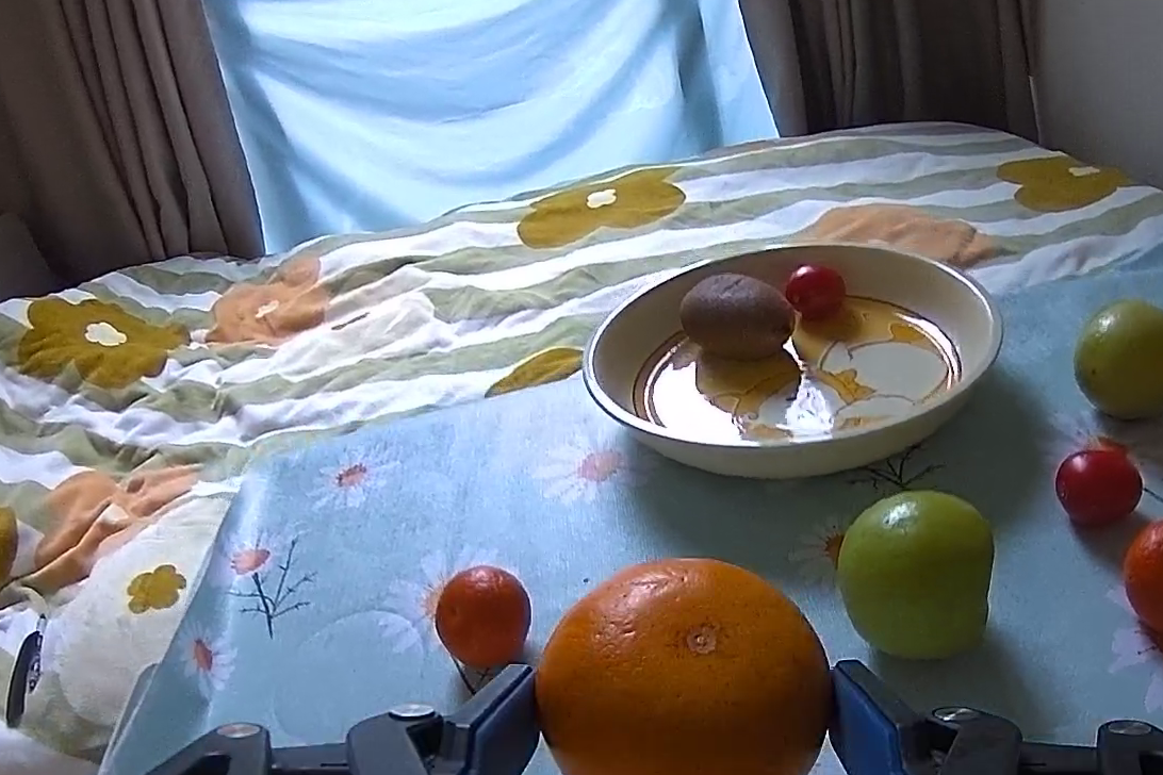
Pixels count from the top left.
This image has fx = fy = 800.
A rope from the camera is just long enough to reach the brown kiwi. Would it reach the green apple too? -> yes
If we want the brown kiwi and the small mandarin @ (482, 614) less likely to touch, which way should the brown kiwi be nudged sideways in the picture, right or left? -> right
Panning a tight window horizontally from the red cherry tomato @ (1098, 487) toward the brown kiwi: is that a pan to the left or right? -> left
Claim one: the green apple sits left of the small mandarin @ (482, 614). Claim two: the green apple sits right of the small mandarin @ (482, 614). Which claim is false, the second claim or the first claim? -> the first claim
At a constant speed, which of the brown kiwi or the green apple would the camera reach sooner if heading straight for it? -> the green apple
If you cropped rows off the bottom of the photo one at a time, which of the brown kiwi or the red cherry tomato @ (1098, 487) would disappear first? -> the red cherry tomato
